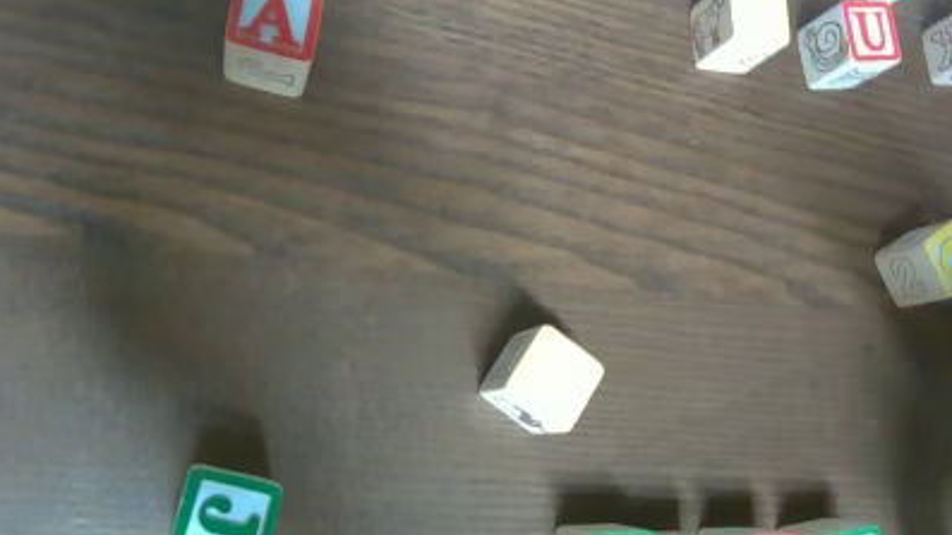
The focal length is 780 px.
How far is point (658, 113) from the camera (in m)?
0.352
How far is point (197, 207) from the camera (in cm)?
28.4
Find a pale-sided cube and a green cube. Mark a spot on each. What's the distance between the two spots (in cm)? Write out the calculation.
Pale-sided cube: at (739, 20), depth: about 33.4 cm
Green cube: at (229, 507), depth: about 24.8 cm
Difference in the image plane: about 27.4 cm
Depth difference = 33.4 - 24.8 = 8.6 cm
Total distance = sqrt(difference in the image plane^2 + depth difference^2) = sqrt(27.4^2 + 8.6^2) = 28.7 cm
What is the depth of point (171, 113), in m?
0.285
